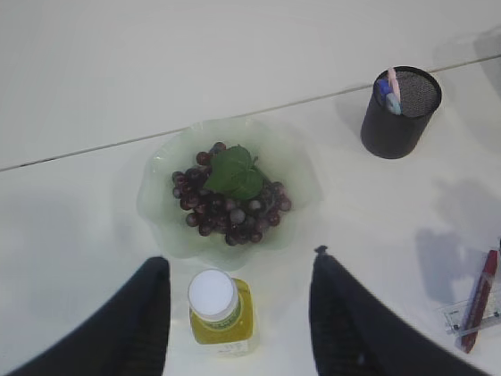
Do we move right or left to line up with the bottle at [222, 320]?
Answer: left
I need the approach-axis distance from the fingertips to the bottle at [222, 320].
Answer: 7.5 inches
End effector frame, image vertical: up or down toward the bottle at [222, 320]?
Answer: down
